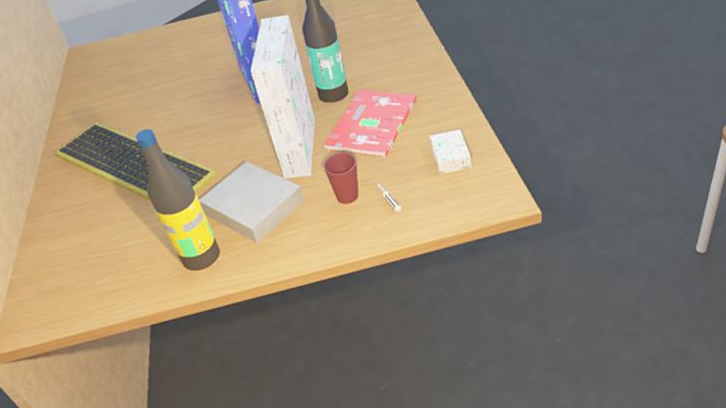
Of the two, the point at (290, 318) and the box at pixel (236, 14), the one nearest the camera is the box at pixel (236, 14).
In this image, the depth of the cup at pixel (345, 180) is roughly 1.3 m.
In the real scene, the cup at pixel (345, 180) and the book at pixel (371, 122) are separated by 0.3 m, point to point.
The estimated depth of the bottle at pixel (177, 208) from the camera is 1.2 m.
